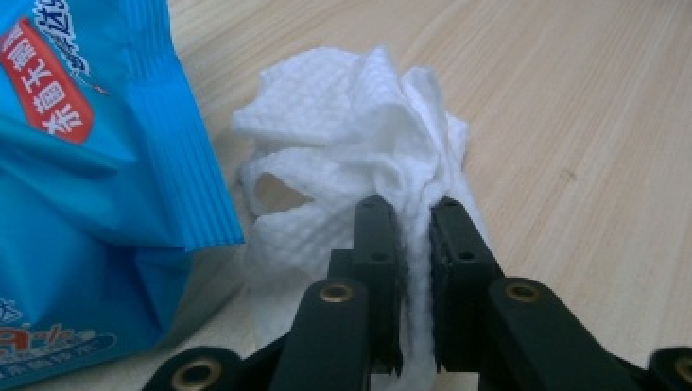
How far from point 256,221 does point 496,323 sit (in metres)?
0.059

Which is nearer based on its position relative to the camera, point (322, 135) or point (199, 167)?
point (199, 167)

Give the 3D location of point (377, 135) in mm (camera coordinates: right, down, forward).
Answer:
(8, -15, 103)

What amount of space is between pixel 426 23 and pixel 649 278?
13.2 centimetres

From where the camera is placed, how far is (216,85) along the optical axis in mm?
152

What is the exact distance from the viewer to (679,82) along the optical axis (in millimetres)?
175

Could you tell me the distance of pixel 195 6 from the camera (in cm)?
17.4

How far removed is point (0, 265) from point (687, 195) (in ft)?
0.646

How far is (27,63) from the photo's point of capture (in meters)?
0.089

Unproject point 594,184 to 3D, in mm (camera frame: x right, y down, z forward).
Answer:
(89, -4, 142)

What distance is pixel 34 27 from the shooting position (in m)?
0.095

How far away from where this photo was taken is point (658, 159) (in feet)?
0.494

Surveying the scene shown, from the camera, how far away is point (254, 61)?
160 mm

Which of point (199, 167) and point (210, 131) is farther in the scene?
point (210, 131)

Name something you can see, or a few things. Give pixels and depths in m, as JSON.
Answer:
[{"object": "crumpled white wipe", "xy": [345, 155], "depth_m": 0.105}]

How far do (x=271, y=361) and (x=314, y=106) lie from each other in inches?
2.93

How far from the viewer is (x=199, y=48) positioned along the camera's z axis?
16.2 cm
